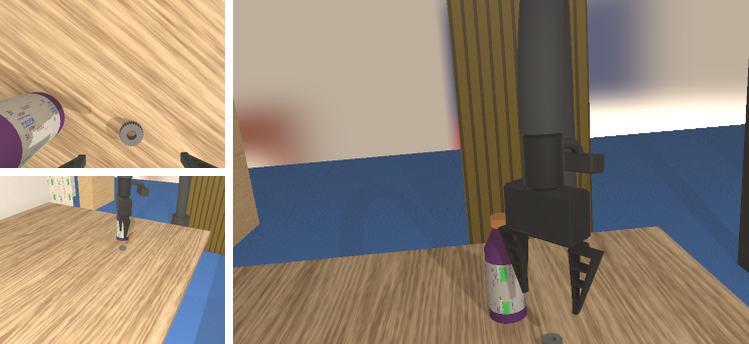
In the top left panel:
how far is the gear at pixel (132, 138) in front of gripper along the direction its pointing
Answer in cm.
5.7 cm.
